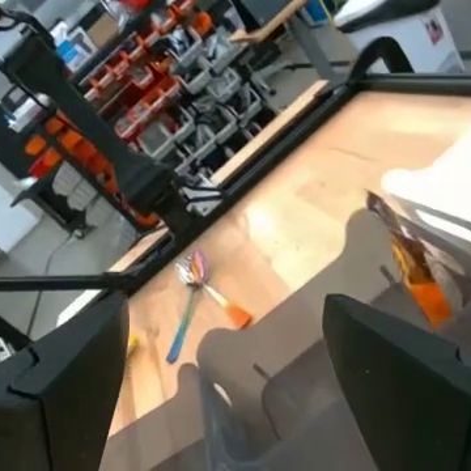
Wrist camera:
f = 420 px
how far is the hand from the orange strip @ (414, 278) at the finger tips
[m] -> 0.191 m.
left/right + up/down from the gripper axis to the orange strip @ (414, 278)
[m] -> 0.127 m to the right, 0.055 m down.
